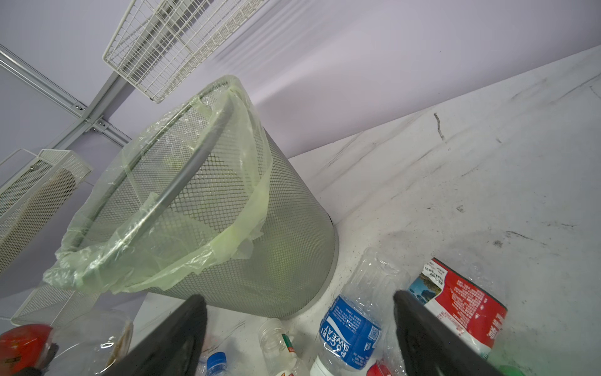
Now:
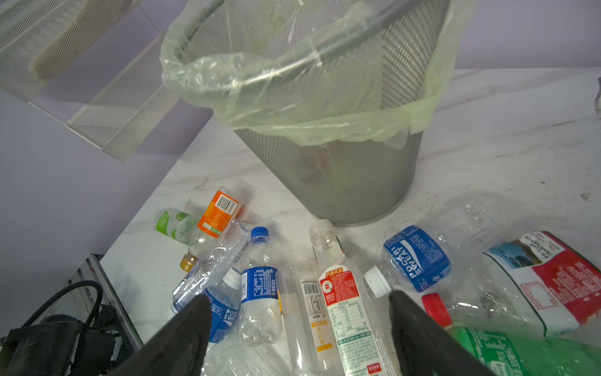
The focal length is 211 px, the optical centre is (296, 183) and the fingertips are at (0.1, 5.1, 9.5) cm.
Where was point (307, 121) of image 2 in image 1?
[154, 274]
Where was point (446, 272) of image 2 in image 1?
[372, 335]
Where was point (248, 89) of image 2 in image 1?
[87, 277]
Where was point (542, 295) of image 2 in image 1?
[450, 324]
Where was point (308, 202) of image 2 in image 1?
[249, 310]
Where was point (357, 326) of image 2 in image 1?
out of view
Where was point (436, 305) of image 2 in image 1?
[380, 372]
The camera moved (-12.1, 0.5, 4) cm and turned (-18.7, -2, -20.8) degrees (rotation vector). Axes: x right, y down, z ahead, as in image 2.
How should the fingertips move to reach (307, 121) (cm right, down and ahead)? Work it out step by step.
Match in image 1: (154, 274)
Lens distortion: small
With the camera's turn undone = (154, 274) rotated by (18.7, 2, 20.8) degrees = (161, 150)
Parallax in x = 161 - 307 = -146 px
Pixels from centre = 161 - 296 = -135 px
Depth = (focal length · move right - pixels from centre · move ahead) / parallax = (211 · (-12.1) - (-135) · 4) / (-146) = (-2553.1 - (-540)) / (-146) = -2013.1 / (-146) = 13.8 cm
Right of the camera ≈ 0.7 cm
Down from the camera ≈ -3.8 cm
Offset = (right, down, depth) - fingertips = (0.7, -3.8, 13.8) - (0.1, 5.1, 9.5) = (0.6, -8.9, 4.3) cm
Between the fingers? no
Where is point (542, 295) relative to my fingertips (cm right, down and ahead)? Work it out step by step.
Match in image 1: (450, 324)
Lens distortion: small
With the camera's turn undone = (450, 324) rotated by (18.7, 2, 20.8) degrees = (393, 280)
Parallax in x = 393 - 542 = -149 px
Pixels from centre = 393 - 296 = 97 px
Depth = (focal length · move right - pixels from centre · move ahead) / parallax = (211 · (-12.1) - 97 · 4) / (-149) = (-2553.1 - 388) / (-149) = -2941.1 / (-149) = 19.7 cm
Right of the camera ≈ 23.0 cm
Down from the camera ≈ 9.7 cm
Offset = (right, down, depth) - fingertips = (23.0, 9.7, 19.7) - (0.1, 5.1, 9.5) = (22.9, 4.6, 10.2) cm
Between the fingers? no
